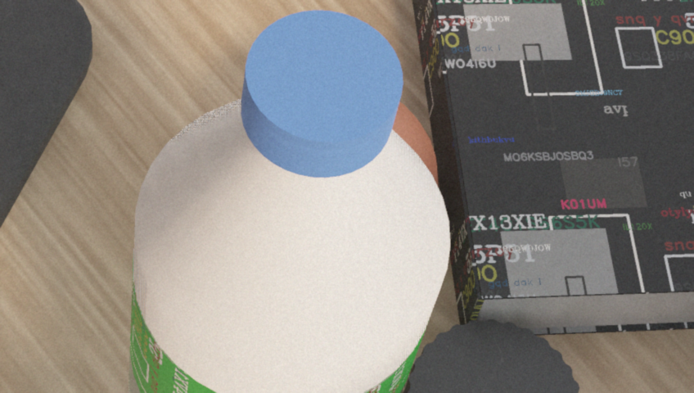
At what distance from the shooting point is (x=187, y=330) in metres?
0.365

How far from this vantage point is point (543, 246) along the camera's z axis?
0.515 metres

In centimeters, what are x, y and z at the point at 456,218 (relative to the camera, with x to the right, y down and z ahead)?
(3.3, 0.7, 53.0)

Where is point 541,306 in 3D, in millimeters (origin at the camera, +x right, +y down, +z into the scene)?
(58, 33, 517)

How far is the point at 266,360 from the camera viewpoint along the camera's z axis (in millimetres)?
362

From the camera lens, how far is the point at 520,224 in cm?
51.7

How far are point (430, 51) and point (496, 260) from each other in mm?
84

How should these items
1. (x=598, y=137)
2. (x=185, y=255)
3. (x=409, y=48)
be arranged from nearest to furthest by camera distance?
(x=185, y=255) < (x=598, y=137) < (x=409, y=48)

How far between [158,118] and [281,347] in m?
0.205

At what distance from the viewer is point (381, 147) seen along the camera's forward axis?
336 mm

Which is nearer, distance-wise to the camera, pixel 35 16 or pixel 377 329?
pixel 377 329

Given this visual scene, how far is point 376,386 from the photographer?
386mm

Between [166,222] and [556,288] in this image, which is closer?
[166,222]

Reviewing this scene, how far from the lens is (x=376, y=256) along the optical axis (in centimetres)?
35.6

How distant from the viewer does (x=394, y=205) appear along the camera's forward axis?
0.356 meters

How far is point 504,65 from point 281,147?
0.752ft

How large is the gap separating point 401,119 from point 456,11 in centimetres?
6.7

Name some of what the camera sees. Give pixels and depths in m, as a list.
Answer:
- bottle (290, 228): 0.345 m
